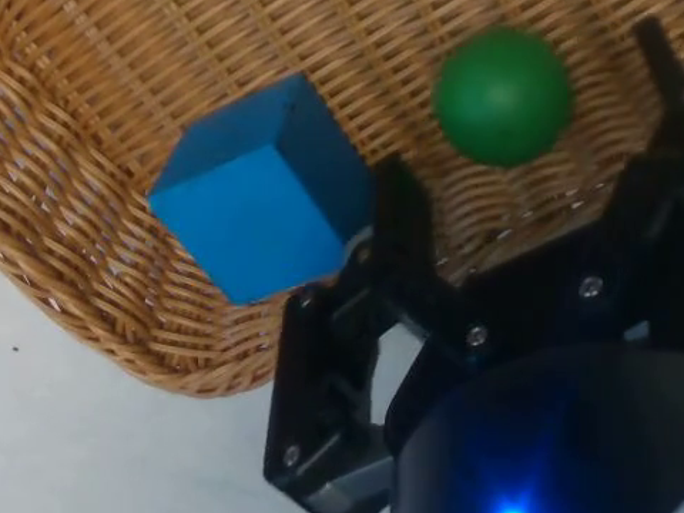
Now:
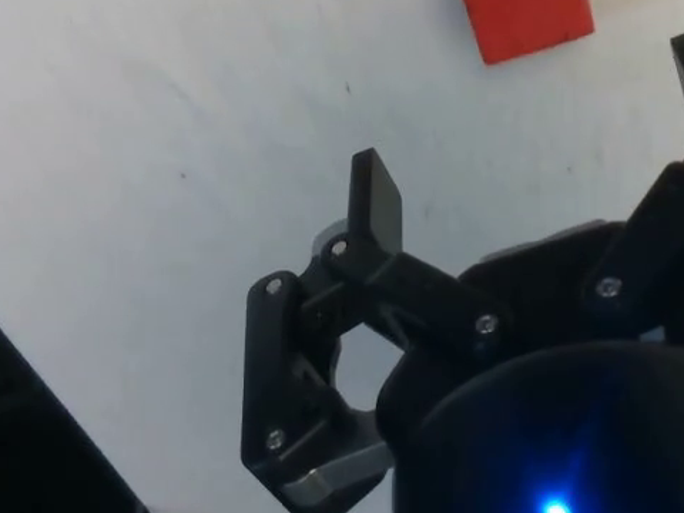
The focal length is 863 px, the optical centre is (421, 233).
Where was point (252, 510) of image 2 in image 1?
out of view
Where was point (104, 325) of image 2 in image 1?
out of view
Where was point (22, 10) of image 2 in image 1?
[101, 458]
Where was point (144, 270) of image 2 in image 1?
out of view
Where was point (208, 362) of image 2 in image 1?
out of view
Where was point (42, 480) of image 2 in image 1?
out of view
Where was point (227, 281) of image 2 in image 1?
out of view
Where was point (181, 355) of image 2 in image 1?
out of view
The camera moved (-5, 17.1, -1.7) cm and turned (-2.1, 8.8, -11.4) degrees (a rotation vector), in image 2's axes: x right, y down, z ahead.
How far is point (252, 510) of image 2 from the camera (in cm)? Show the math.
Match in image 1: out of view, so can't triangulate
Depth by eye ≈ 66.1 cm
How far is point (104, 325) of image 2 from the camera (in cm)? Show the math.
Match in image 1: out of view, so can't triangulate
Depth by eye ≈ 56.2 cm
